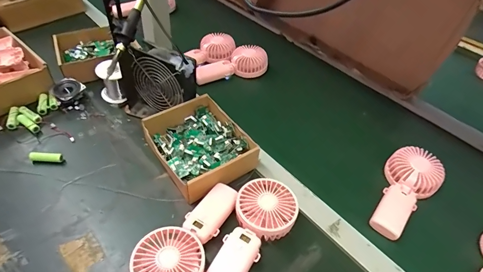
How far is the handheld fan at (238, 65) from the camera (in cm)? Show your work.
Opposite edges: (196, 68), (268, 59)
Actual size ≈ 16.9 cm
Size in the image = √((268 − 196)² + (68 − 59)²) = 73 px
Focal length ≈ 310 px
Distance from the camera = focal length × actual size ÷ size in the image = 310 × 16.9 ÷ 73 = 71.8 cm
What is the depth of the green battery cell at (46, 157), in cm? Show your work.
Opposite edges: (28, 156), (63, 158)
Actual size ≈ 5.8 cm
Size in the image = √((63 − 28)² + (158 − 156)²) = 35 px
Distance from the camera = focal length × actual size ÷ size in the image = 310 × 5.8 ÷ 35 = 51.4 cm
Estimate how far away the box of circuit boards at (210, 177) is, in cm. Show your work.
Opposite edges: (176, 105), (228, 183)
Actual size ≈ 16.2 cm
Size in the image = √((228 − 176)² + (183 − 105)²) = 94 px
Distance from the camera = focal length × actual size ÷ size in the image = 310 × 16.2 ÷ 94 = 53.4 cm
